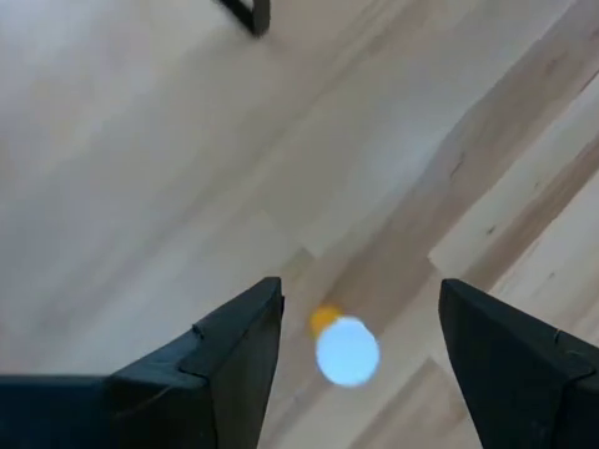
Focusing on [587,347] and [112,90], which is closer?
[587,347]

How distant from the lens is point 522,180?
0.778ft

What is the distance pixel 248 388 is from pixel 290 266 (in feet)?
0.493

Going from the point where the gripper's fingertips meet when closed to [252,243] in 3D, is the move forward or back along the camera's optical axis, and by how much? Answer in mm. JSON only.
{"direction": "forward", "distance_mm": 115}

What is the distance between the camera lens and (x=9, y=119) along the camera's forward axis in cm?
21.6

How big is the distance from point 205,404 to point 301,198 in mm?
176

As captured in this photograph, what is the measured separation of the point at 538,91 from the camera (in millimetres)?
240

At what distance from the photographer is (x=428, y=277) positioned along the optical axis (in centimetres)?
23.1

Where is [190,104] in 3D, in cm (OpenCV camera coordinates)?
(-5.8, -6.5, 22.3)

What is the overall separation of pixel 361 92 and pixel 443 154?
6.0 cm

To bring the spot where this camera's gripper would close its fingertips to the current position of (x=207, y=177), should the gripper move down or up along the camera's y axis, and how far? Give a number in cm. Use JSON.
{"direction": "up", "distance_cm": 4.5}

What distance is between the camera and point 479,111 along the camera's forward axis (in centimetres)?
23.6

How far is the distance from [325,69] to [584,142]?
6.71 inches

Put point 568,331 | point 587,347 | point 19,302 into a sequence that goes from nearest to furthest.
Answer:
point 587,347, point 19,302, point 568,331

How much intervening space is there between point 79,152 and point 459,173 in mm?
210

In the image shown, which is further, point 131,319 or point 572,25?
point 572,25

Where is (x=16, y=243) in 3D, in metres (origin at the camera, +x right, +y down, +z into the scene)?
(-0.142, 0.010, 0.214)

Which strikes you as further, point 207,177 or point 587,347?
point 207,177

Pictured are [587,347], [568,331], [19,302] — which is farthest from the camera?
[568,331]

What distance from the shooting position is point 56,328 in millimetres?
214

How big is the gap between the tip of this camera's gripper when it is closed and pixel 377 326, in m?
0.128

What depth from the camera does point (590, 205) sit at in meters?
0.240

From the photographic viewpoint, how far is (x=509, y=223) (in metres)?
0.236

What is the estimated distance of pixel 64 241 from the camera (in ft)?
0.709

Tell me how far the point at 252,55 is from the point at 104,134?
8.9 centimetres

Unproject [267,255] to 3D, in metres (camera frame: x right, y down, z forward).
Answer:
(-0.017, 0.017, 0.224)

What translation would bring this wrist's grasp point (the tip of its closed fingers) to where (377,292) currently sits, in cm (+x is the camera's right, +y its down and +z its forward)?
(2.6, 1.9, 12.0)
